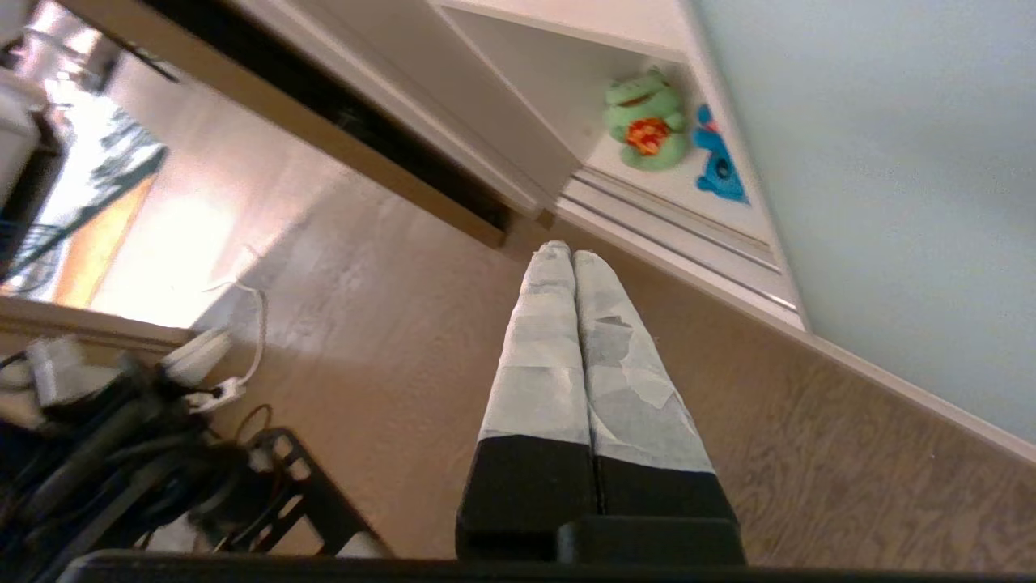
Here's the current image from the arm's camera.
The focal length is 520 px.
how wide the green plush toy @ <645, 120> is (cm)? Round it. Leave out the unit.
12

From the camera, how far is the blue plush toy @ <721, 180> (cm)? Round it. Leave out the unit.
77

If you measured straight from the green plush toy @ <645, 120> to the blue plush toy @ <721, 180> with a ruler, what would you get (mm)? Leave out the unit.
181

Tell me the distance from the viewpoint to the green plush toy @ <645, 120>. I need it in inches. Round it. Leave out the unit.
34

